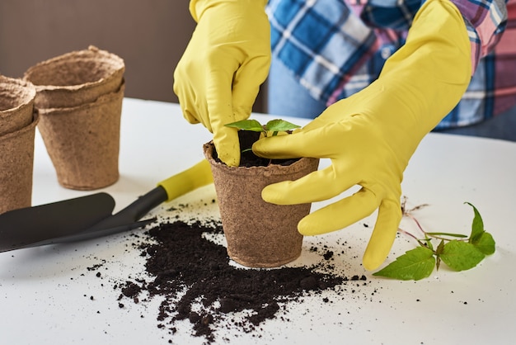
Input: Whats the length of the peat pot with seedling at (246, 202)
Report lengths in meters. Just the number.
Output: 0.108
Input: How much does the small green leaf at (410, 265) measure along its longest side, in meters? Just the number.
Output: 0.046
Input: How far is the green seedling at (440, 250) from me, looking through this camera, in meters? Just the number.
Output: 0.757
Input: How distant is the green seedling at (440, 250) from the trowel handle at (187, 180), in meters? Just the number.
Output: 0.232
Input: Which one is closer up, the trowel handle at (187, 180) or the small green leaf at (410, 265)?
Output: small green leaf
